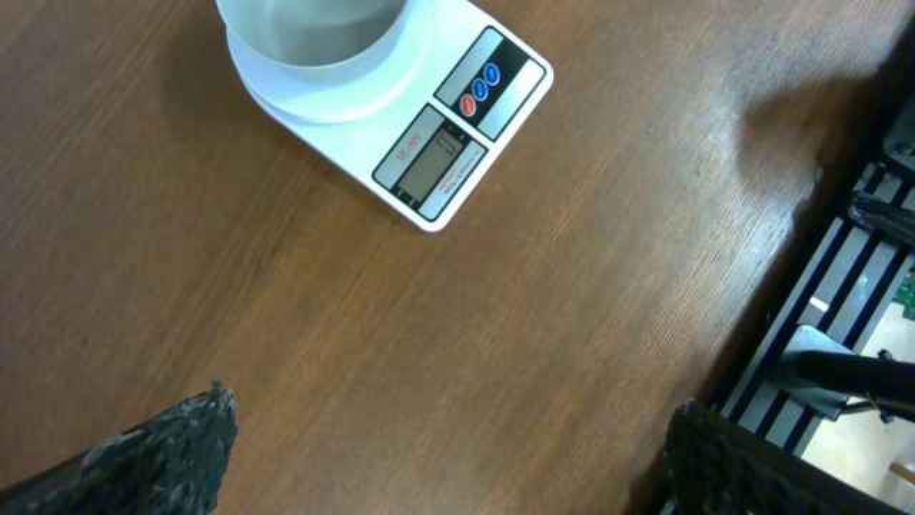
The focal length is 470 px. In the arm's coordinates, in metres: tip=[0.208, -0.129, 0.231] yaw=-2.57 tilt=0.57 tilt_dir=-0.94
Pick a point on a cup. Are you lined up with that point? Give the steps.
Cup: pixel (325, 37)
Where the gripper would land: (469, 344)
Gap right in the image ~ -0.099 m
Gap up in the image ~ 0.208 m
Image right, in the arm's axes = (cos(yaw), sin(yaw)) = (cos(-2.57), sin(-2.57)) = (-0.841, -0.541)
Image up, in the arm's axes = (-sin(yaw), cos(yaw)) = (0.541, -0.841)
Move = gap right * image right + gap up * image up = -0.099 * (-0.841, -0.541) + 0.208 * (0.541, -0.841) = (0.196, -0.121) m
Target = tip + move = (0.208, -0.129) + (0.196, -0.121) = (0.404, -0.250) m
Length of the move = sqrt(0.196**2 + (-0.121)**2) = 0.230 m
Lined up (within 0.02 m)? 0.230 >= 0.02, so no
